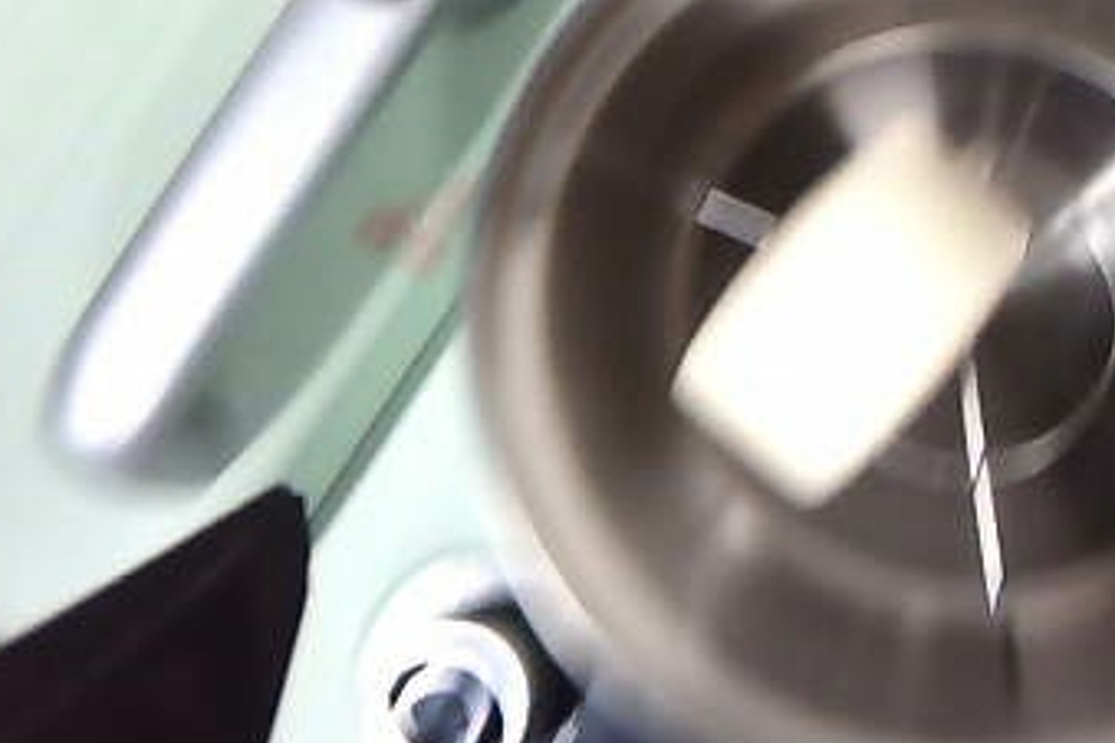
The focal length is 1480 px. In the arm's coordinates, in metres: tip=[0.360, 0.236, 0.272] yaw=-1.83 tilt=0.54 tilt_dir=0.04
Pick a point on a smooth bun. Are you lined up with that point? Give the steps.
Smooth bun: at (850, 304)
Going straight down, the gripper lands at: (900, 458)
Gap right in the picture ≈ -0.006 m
Gap up in the picture ≈ 0.024 m
Picture right, in the arm's axes = (cos(yaw), sin(yaw)) = (cos(-1.83), sin(-1.83)) = (-0.256, -0.967)
Picture up, in the arm's axes = (-sin(yaw), cos(yaw)) = (0.967, -0.256)
Move = gap right * picture right + gap up * picture up = -0.006 * (-0.256, -0.967) + 0.024 * (0.967, -0.256) = (0.025, 0.000) m
Goal = tip + move = (0.360, 0.236) + (0.025, 0.000) = (0.385, 0.236) m
Distance to move = sqrt(0.025^2 + 0.000^2) = 0.025 m
Lined up (within 0.02 m)? 0.025 >= 0.02, so no
